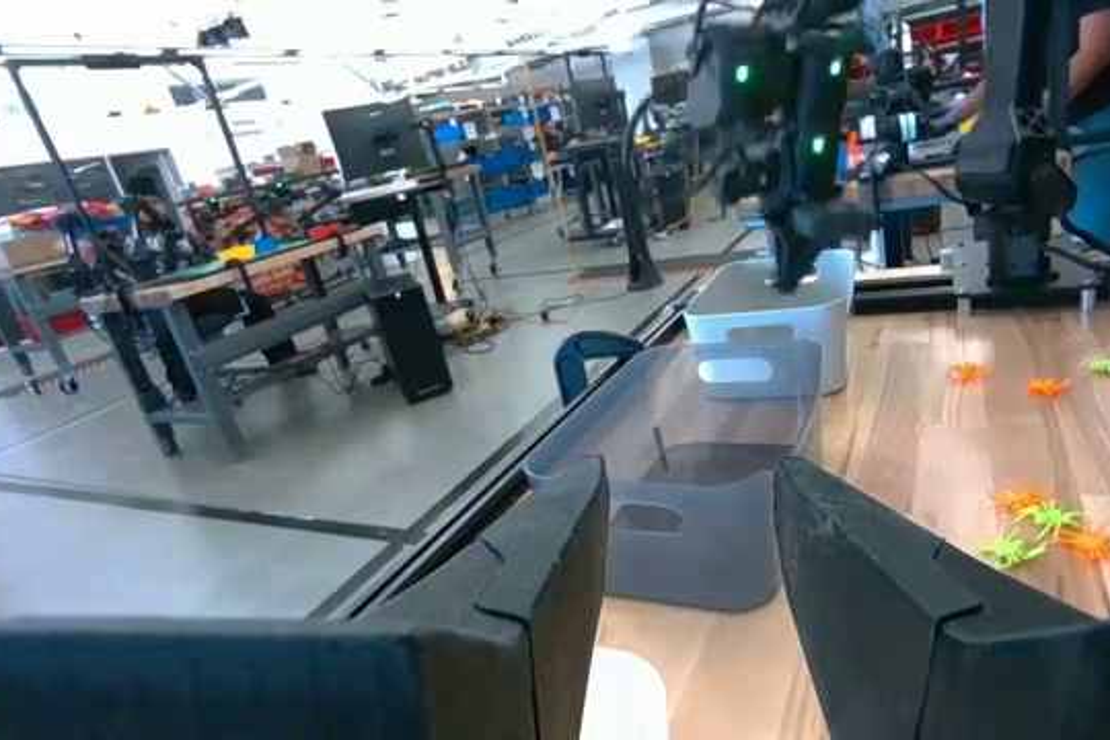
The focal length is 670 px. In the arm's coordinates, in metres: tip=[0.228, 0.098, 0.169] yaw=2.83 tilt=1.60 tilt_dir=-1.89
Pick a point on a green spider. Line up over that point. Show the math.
Green spider: pixel (1051, 516)
Spot straight below the gripper: below the picture
Offset right in the picture ≈ 0.185 m
Offset up in the picture ≈ 0.225 m
Picture right, in the arm's axes = (cos(yaw), sin(yaw)) = (cos(2.83), sin(2.83)) = (-0.952, 0.307)
Picture up, in the arm's axes = (-sin(yaw), cos(yaw)) = (-0.307, -0.952)
Move = offset right × picture right + offset up × picture up = 0.185 × (-0.952, 0.307) + 0.225 × (-0.307, -0.952) = (-0.245, -0.157) m
Target = tip + move = (0.228, 0.098) + (-0.245, -0.157) = (-0.017, -0.059) m
Distance to move = √((-0.245)² + (-0.157)²) = 0.291 m
Already lined up (within 0.02 m)? 0.291 ≥ 0.02, so no
